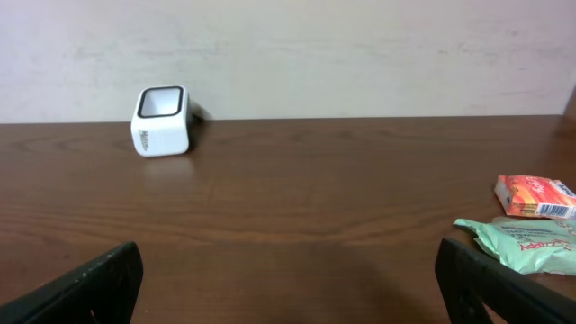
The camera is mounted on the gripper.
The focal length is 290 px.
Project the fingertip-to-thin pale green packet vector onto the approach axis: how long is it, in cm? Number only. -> 16.2
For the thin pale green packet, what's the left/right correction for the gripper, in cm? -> right by 24.9
